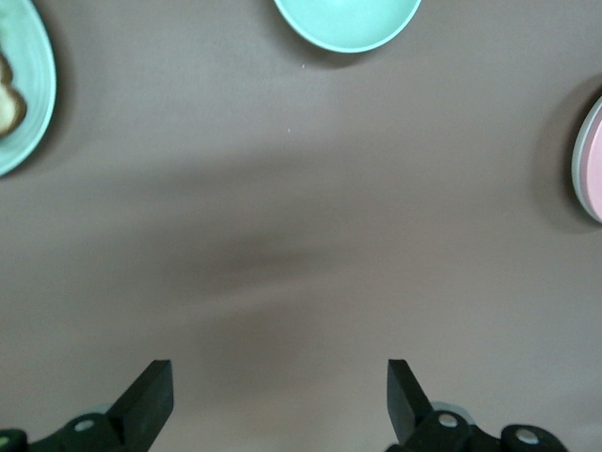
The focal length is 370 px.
On the wrist camera, does the arm need to shift up or down to be pointed dead at the light blue plate at <23, 38>?
Looks like up.
please estimate depth for the light blue plate at <23, 38>
Estimated at 0.290 m.
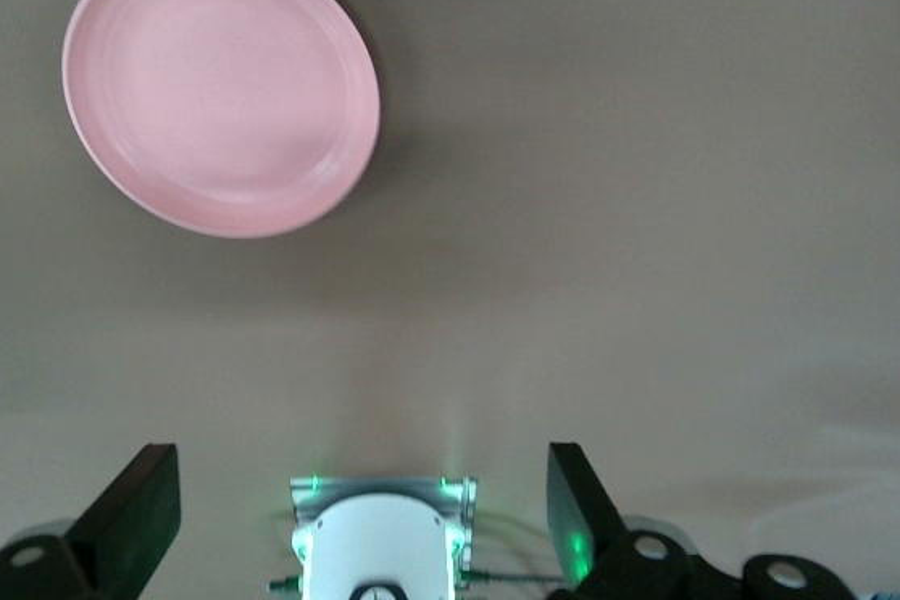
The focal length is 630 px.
On the wrist camera, does the arm need to shift up or down to be pointed dead at the pink plate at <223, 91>?
Looks like up.
please estimate depth for the pink plate
Estimated at 0.418 m.
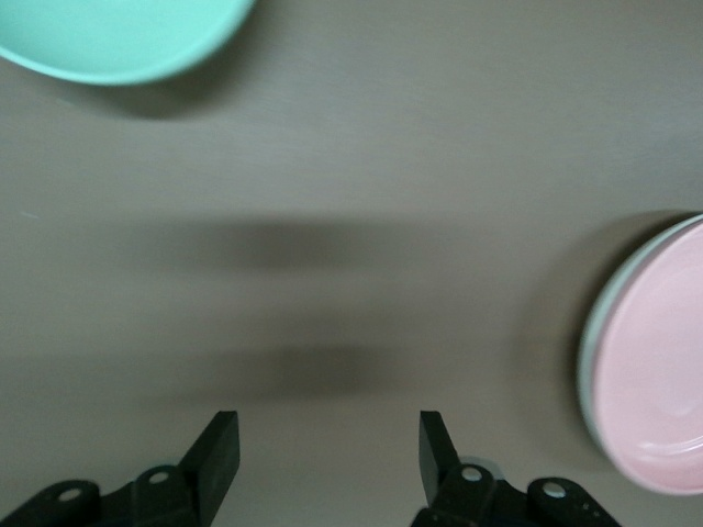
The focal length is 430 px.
On the wrist camera, does the arm need to shift up or down to be pointed dead at the light blue plate at <111, 43>?
Looks like up.
please estimate depth for the pink plate at <640, 367>
Estimated at 0.299 m.
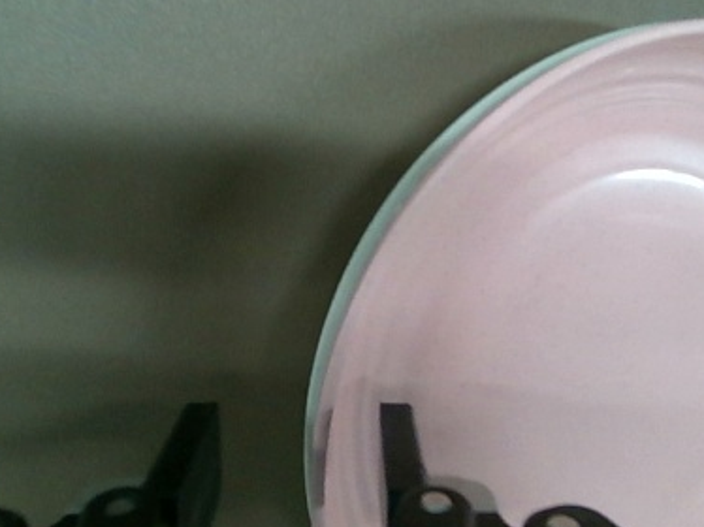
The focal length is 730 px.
On the wrist camera, does the arm need to shift up or down to be pointed dead at the pink plate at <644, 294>?
Looks like up.
please estimate depth for the pink plate
Estimated at 0.193 m.
